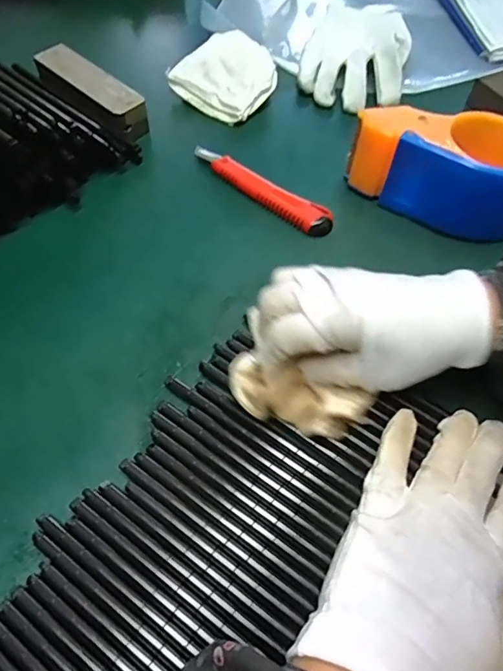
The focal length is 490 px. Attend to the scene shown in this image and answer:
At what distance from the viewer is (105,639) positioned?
0.764 ft

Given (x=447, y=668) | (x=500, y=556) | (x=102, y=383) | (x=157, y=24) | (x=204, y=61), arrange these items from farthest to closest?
(x=157, y=24)
(x=204, y=61)
(x=102, y=383)
(x=500, y=556)
(x=447, y=668)

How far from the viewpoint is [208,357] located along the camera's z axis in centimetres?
31.8

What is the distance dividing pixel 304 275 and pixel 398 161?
15.0 cm

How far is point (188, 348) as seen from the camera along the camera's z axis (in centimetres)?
32.5

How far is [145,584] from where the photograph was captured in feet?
0.805

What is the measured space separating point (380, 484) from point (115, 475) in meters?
0.146

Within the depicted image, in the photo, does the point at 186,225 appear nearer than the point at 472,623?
No

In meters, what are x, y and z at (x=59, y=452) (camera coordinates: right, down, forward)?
(-0.111, 0.068, 0.286)

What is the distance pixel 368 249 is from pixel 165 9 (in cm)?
43.3

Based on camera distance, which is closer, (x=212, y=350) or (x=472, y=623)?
(x=472, y=623)

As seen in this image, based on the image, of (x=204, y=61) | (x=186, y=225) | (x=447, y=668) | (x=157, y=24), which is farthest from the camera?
(x=157, y=24)

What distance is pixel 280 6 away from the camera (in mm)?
643

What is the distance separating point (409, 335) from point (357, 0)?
20.64 inches

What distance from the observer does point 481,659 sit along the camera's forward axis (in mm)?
203

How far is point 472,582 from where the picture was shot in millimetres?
220

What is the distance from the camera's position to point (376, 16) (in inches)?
22.21

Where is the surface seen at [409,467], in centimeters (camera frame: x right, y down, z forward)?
(8.9, 7.5, 27.8)

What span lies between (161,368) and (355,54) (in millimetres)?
378

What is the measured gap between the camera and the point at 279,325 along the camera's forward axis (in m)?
0.266

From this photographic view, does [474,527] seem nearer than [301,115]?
Yes

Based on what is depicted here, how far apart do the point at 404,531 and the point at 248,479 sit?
0.087 metres

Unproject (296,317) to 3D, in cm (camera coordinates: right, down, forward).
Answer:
(2.4, -1.0, 26.4)
